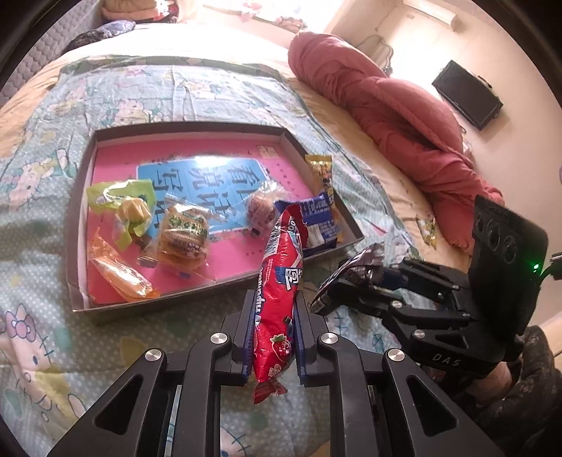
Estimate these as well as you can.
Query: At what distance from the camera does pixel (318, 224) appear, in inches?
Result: around 8.8 in
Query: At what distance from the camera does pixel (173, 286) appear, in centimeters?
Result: around 16.3 cm
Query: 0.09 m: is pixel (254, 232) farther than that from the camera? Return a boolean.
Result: true
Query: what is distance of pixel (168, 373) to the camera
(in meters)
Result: around 0.062 m
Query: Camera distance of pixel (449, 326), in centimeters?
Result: around 10.2 cm
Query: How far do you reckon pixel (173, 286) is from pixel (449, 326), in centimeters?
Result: around 21.0 cm
